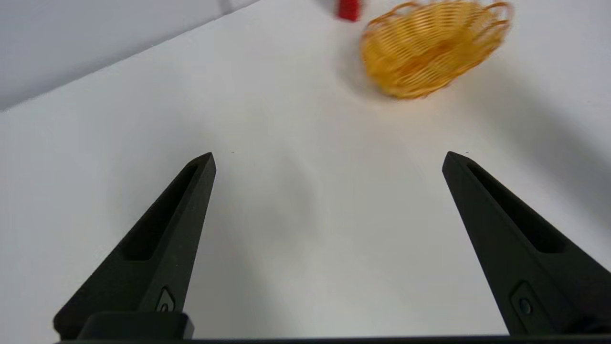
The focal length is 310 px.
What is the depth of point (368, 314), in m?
0.267
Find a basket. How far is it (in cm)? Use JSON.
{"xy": [429, 41], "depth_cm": 36.5}
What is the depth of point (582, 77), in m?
0.355
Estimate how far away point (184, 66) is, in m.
0.412
